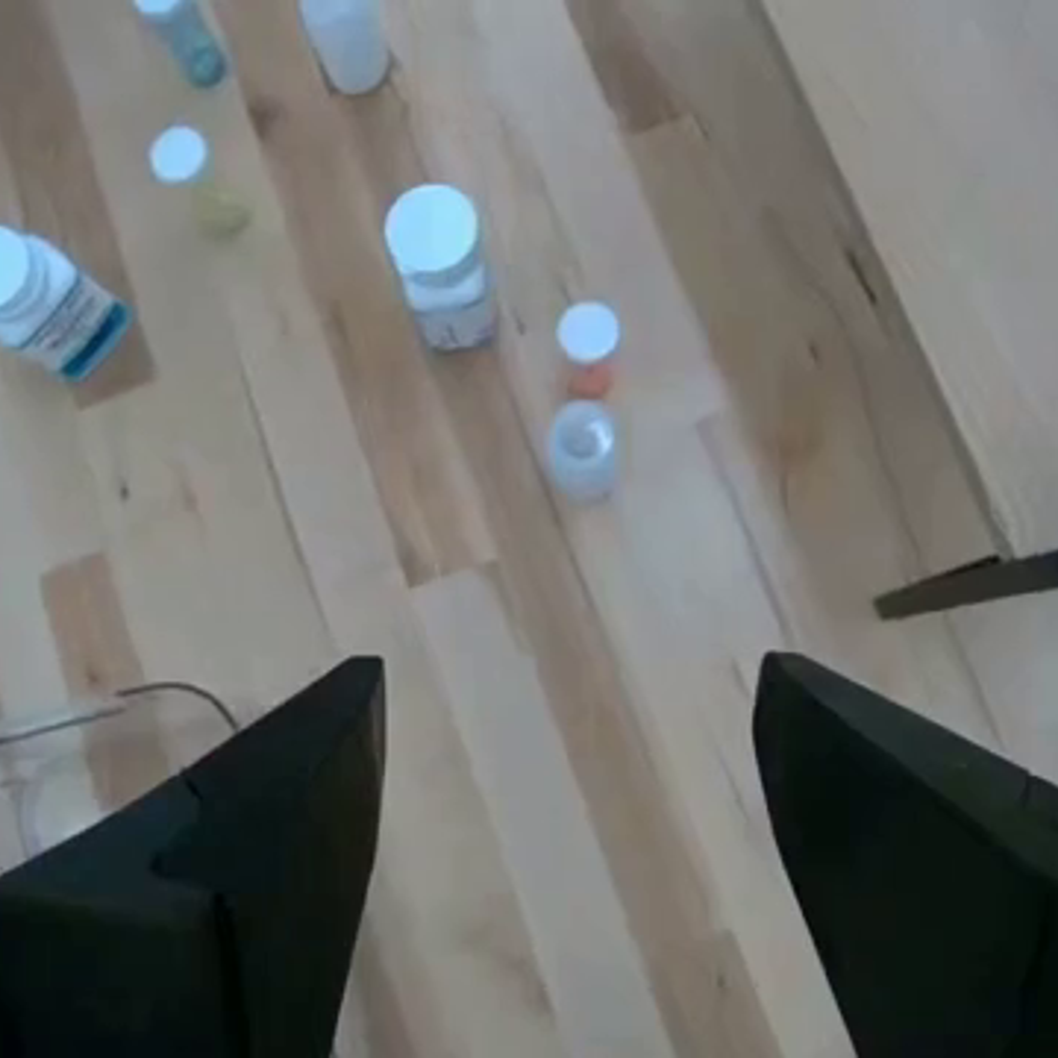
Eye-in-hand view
Which side edge of the image is the small pale translucent bottle at (x=183, y=151) close to, right or left? Format: JSON
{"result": "left"}

Is the small pale translucent bottle at (x=183, y=151) more or less of a hazard to an arm working on the right side of the view than to one on the left? Format: JSON
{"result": "less"}

